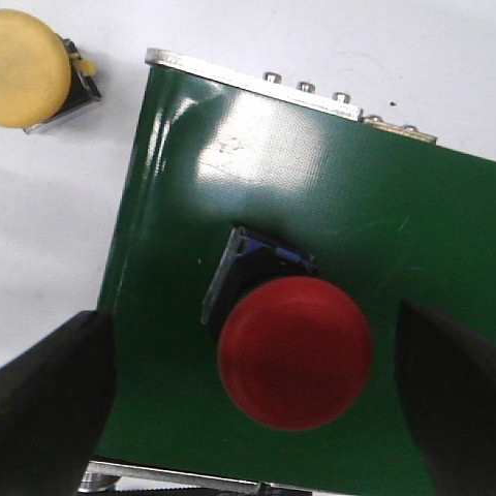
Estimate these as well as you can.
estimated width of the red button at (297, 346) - 4 cm
